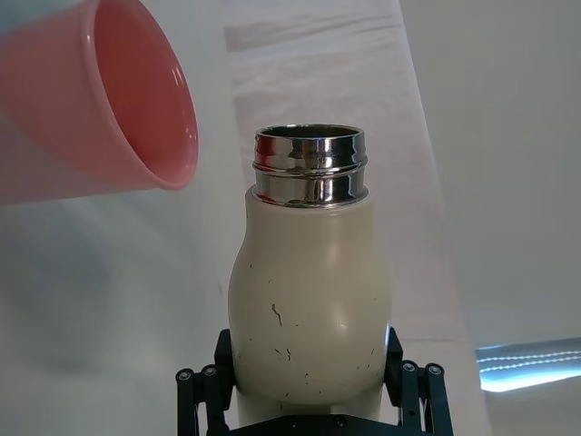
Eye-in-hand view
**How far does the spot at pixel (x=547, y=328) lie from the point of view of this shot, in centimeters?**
73.4 cm.

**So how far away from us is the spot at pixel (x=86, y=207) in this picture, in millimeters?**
200 mm.

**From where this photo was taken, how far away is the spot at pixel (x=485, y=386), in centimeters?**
73.2 cm.

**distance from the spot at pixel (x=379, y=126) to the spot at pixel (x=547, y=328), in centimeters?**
55.5 cm.

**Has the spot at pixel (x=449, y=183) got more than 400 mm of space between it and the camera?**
Yep.

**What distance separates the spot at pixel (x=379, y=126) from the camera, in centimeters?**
60.0 cm.

